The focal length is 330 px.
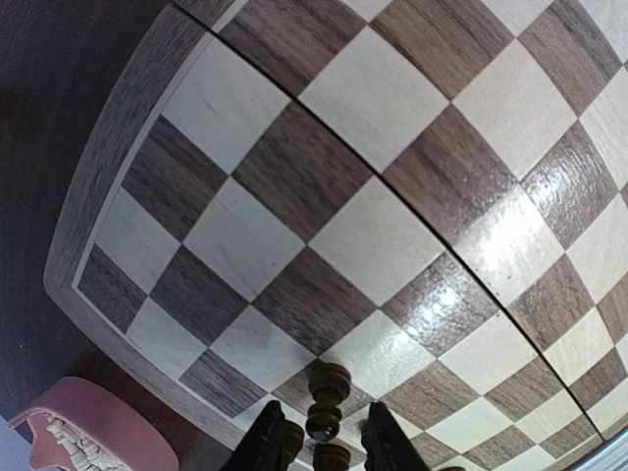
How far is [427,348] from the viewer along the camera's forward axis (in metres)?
0.11

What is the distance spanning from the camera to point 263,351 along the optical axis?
0.12 m

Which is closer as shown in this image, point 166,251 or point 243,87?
point 243,87

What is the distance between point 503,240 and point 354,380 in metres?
0.07

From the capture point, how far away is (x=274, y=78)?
0.08 m

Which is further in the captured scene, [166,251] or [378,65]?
[166,251]

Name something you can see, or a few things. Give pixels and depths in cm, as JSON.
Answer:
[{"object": "board", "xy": [373, 235], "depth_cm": 9.5}]

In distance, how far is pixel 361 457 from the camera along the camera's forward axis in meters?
0.13

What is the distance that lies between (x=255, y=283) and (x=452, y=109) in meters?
0.08

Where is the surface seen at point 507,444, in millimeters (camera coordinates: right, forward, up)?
(89, 123, -97)

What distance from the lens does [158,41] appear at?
80mm

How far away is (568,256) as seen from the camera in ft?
0.29

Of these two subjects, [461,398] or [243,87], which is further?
[461,398]

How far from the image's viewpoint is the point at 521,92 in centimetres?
7.5

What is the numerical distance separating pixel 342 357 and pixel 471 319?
0.05m

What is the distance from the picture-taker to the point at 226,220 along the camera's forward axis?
9.8 cm

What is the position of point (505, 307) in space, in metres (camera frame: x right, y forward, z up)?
(0.061, 0.098, -0.021)

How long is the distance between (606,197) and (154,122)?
14.8cm
